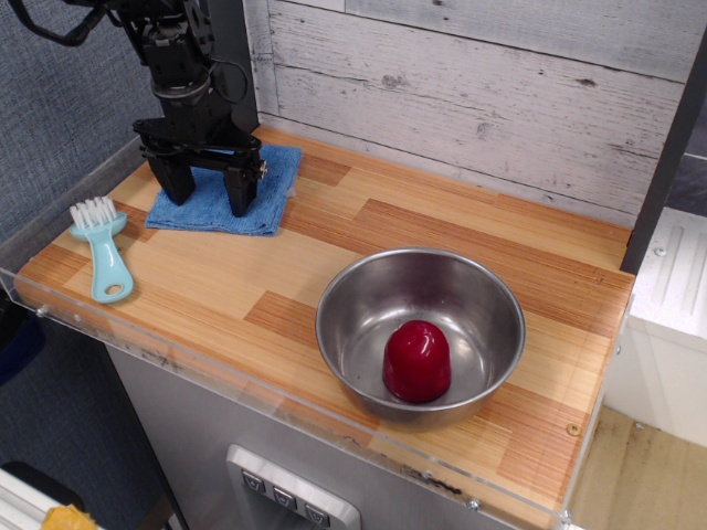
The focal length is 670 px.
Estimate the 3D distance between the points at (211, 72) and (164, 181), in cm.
9.9
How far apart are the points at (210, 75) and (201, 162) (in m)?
0.068
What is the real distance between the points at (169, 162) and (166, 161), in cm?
0.3
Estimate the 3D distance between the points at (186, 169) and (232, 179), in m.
0.066
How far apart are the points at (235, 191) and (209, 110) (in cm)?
6.1
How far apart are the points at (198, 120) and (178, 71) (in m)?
0.038
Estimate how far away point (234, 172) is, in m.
0.484
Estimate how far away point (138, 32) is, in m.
0.437
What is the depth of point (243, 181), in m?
0.490
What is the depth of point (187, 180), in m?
0.541
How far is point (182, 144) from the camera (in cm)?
48.2
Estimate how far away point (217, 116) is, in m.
0.485
